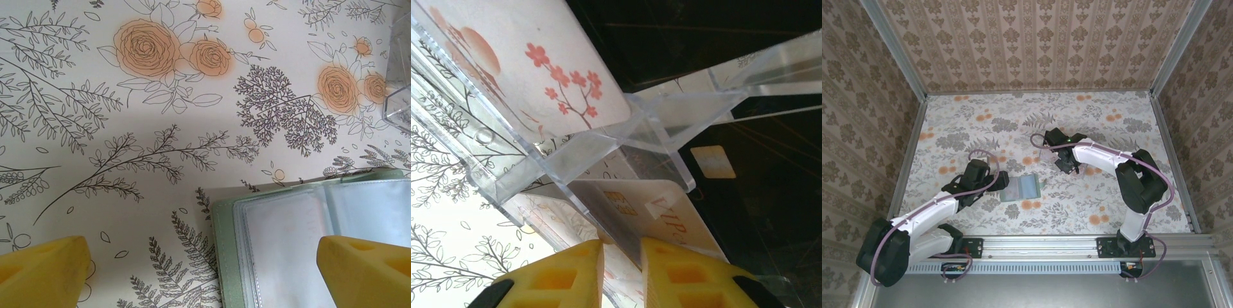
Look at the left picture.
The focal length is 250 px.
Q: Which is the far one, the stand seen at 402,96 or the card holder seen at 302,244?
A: The stand lies farther out.
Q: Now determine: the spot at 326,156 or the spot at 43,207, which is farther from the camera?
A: The spot at 326,156 lies farther out.
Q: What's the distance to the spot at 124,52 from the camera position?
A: Looks like 150 mm.
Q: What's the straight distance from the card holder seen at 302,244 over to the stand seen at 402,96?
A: About 168 mm, straight-line.
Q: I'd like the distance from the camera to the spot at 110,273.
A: Approximately 126 mm.
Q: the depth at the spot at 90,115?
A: Approximately 137 mm.
